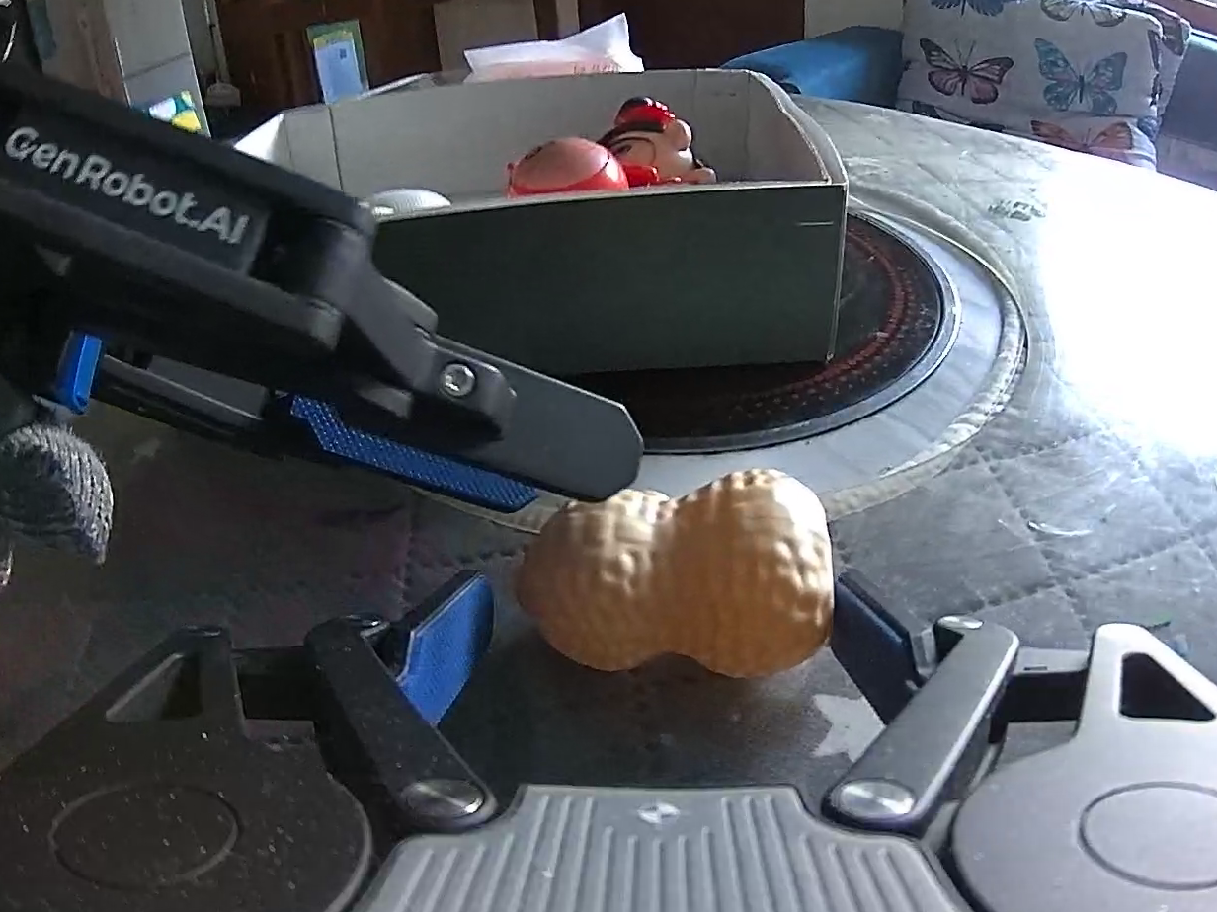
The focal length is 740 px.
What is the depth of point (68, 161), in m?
0.060
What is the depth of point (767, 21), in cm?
213.0
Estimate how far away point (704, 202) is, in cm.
22.4
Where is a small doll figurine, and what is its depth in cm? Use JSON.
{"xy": [650, 140], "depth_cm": 29.9}
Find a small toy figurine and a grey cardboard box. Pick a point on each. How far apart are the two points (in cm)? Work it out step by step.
Small toy figurine: pixel (568, 162), depth ~ 25.9 cm
Grey cardboard box: pixel (727, 273), depth ~ 24.1 cm
Gap across the image ~ 7.2 cm
Depth gap = 25.9 - 24.1 = 1.8 cm
Straight-line distance = sqrt(gap across the image**2 + depth gap**2) = sqrt(7.2**2 + 1.8**2) = 7.4 cm
